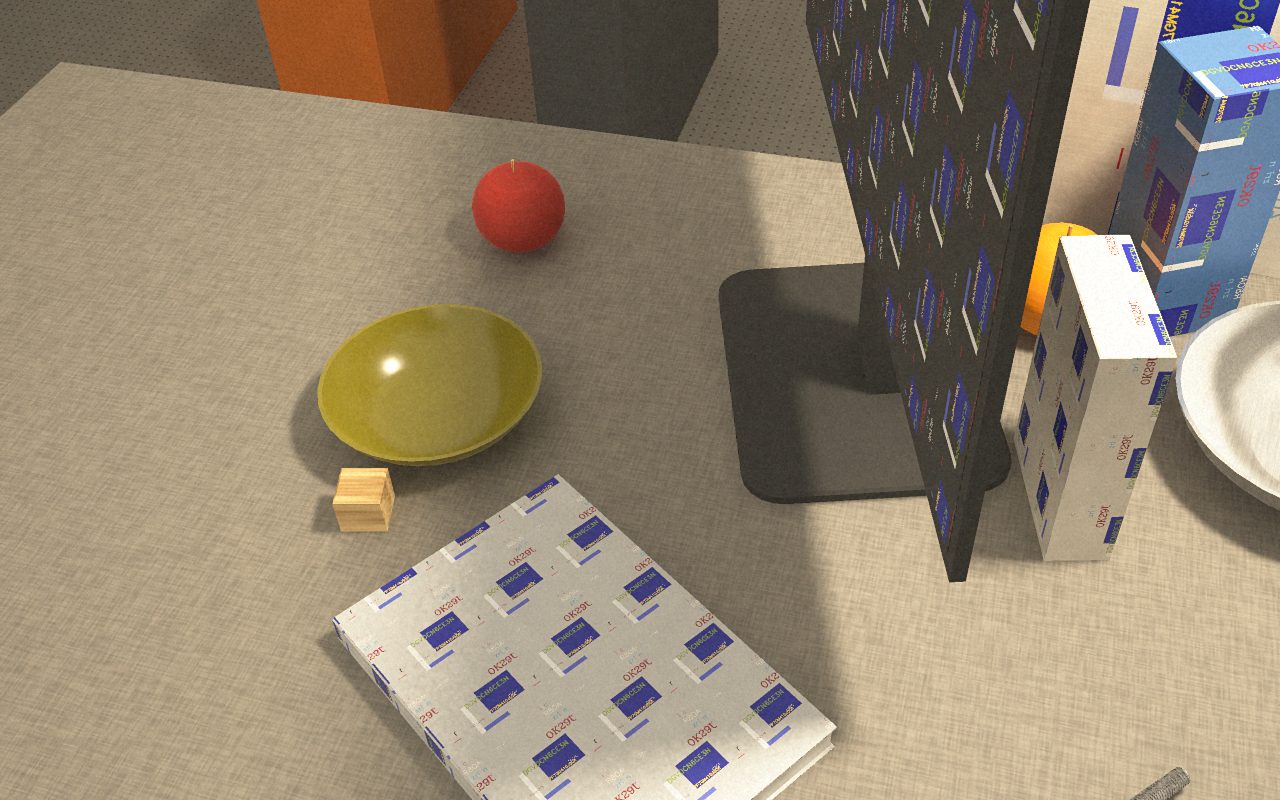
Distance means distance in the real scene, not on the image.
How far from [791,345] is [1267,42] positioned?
34.9cm

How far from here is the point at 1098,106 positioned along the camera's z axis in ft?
3.010

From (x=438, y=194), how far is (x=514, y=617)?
44.0cm

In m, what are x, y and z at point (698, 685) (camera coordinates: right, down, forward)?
(0.031, 0.153, 0.714)

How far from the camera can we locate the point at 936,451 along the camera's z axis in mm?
642

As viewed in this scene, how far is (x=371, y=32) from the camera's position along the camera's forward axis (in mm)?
2099

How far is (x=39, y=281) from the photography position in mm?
1015

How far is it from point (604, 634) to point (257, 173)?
1.859 feet

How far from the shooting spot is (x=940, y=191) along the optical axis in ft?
1.972

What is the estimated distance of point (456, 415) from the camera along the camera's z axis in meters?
0.888

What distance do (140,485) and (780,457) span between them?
413 millimetres

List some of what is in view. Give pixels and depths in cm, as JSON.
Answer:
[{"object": "book", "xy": [577, 668], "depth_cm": 72.5}, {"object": "box", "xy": [1091, 395], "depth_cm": 68.9}]

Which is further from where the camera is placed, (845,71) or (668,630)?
(845,71)

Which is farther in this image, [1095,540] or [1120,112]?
[1120,112]

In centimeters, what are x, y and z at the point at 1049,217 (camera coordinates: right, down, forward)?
(30.5, -13.6, 99.3)

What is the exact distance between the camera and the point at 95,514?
0.846 meters

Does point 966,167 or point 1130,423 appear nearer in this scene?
point 966,167

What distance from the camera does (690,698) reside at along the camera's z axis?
709mm
